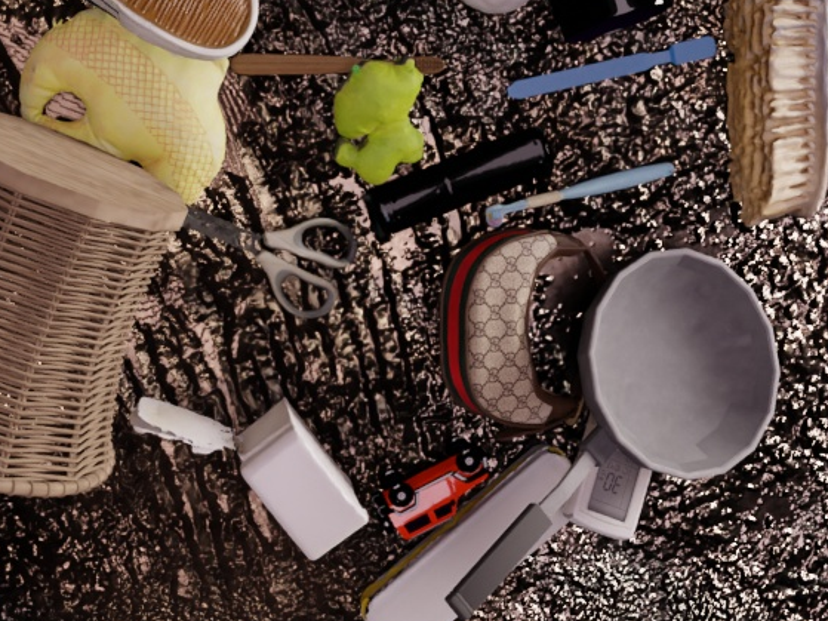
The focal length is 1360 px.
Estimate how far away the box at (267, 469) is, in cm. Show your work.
Edges: (143, 397), (341, 542)
Physical size across the line of sight ~ 18.6 cm
Size in pixels = sqrt((341 - 143)**2 + (542 - 397)**2) = 245 px
Distance = focal length * physical size / size in pixels = 1360 * 18.6 / 245 = 103.2 cm
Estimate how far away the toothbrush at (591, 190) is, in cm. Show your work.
Edges: (485, 219), (673, 164)
Physical size across the line of sight ~ 15.5 cm
Size in pixels = sqrt((673 - 485)**2 + (219 - 164)**2) = 196 px
Distance = focal length * physical size / size in pixels = 1360 * 15.5 / 196 = 107.6 cm
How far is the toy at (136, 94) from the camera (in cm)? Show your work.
Edges: (31, 49), (226, 151)
Physical size across the line of sight ~ 16.4 cm
Size in pixels = sqrt((226 - 31)**2 + (151 - 49)**2) = 220 px
Distance = focal length * physical size / size in pixels = 1360 * 16.4 / 220 = 101.4 cm
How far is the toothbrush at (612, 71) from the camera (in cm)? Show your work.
Edges: (506, 92), (716, 44)
Physical size across the line of sight ~ 16.9 cm
Size in pixels = sqrt((716 - 506)**2 + (92 - 44)**2) = 215 px
Distance = focal length * physical size / size in pixels = 1360 * 16.9 / 215 = 106.9 cm
